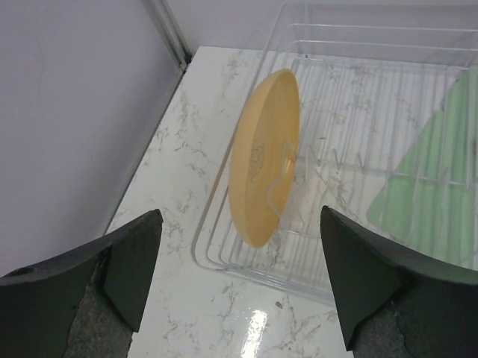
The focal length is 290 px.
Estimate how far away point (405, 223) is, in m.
0.374
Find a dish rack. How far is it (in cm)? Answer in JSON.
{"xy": [385, 72], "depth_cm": 47.7}
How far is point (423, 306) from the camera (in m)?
0.063
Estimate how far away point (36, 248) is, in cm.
41.4
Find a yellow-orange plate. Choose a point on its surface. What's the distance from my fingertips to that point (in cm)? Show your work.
Where the fingertips would meet: pixel (240, 216), depth ≈ 14.9 cm
Yellow-orange plate: pixel (266, 139), depth ≈ 35.1 cm
Ahead = object depth − fingertip depth = 35.1 − 14.9 = 20.2 cm
Right of the fingertips ≈ 2.9 cm
Down from the fingertips ≈ -6.6 cm
Straight-line distance = √(ahead² + right² + down²) = √(20.2² + 2.9² + (-6.6)²) = 21.4 cm
